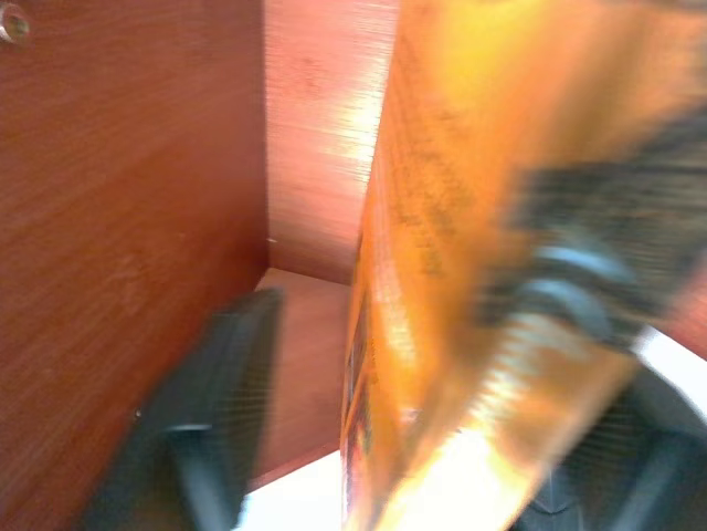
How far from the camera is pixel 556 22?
5.0cm

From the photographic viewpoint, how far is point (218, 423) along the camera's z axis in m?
0.062

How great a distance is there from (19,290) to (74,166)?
1.66 inches

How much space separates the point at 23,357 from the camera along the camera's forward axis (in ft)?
0.446

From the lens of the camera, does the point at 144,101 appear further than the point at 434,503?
Yes

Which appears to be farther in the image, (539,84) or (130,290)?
(130,290)

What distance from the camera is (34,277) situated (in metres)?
0.134

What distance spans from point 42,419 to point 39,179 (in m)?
0.083

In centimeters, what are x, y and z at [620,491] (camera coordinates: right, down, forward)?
(4.1, 3.5, 6.6)

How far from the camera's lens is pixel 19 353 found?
134 millimetres

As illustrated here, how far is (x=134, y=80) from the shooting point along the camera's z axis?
0.516 ft

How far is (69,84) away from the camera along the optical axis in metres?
0.131

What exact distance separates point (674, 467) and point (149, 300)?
7.68 inches

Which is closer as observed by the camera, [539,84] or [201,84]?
[539,84]

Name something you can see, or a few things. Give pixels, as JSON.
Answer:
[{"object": "book", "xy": [464, 277]}]

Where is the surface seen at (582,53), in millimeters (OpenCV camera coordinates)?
(25, -23, 46)

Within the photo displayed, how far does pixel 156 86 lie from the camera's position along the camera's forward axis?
170 millimetres

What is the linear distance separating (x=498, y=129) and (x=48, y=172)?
13.3 centimetres
